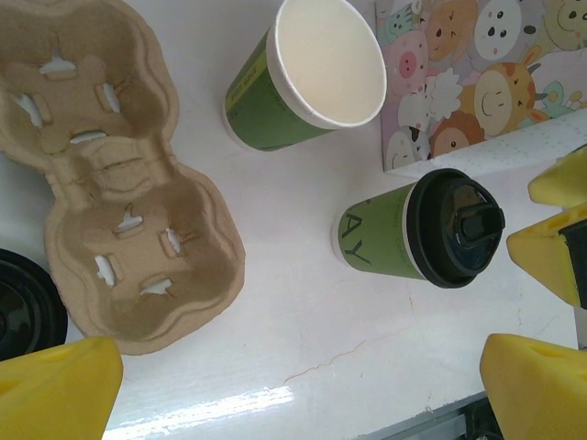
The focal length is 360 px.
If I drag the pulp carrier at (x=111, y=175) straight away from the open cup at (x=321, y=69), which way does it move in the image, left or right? Left.
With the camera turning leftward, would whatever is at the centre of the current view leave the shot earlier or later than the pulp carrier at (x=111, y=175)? Earlier.
